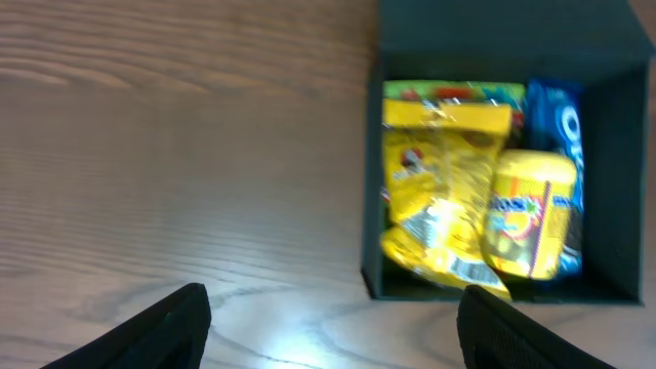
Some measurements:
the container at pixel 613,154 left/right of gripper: Right.
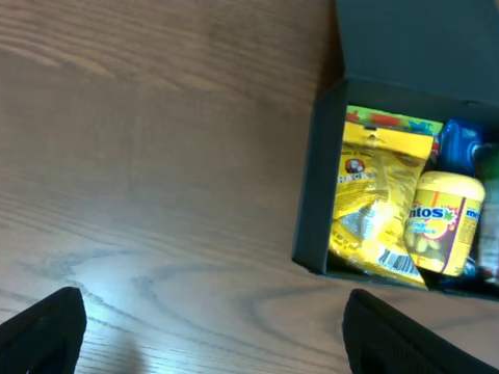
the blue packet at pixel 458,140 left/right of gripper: Right.
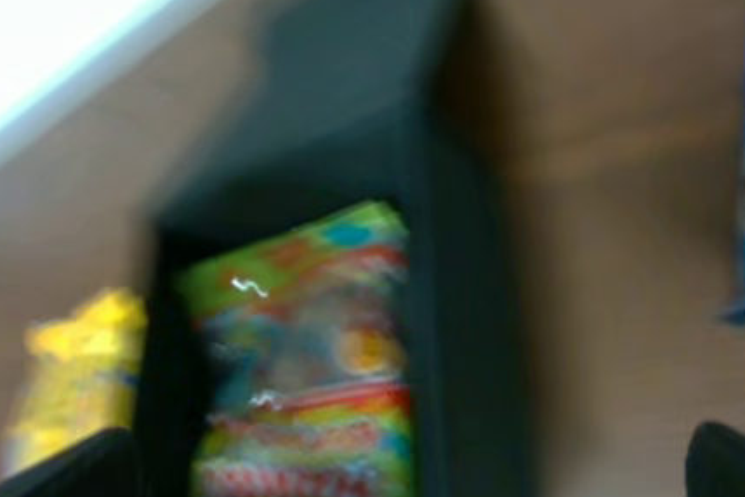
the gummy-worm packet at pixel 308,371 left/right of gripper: Left.
